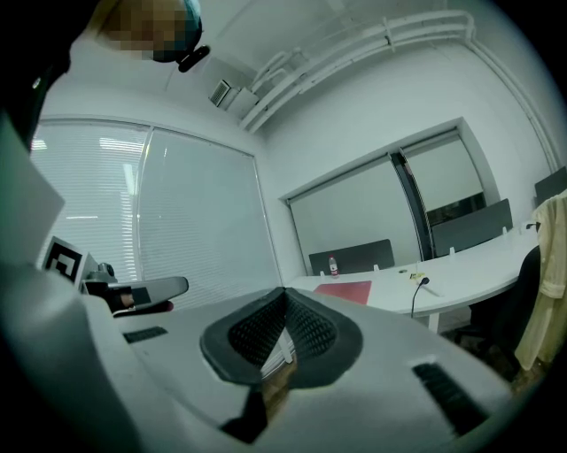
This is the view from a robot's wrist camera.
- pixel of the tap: Can't see any tap.
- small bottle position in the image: 332,264
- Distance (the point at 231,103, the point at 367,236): 2.41 m.
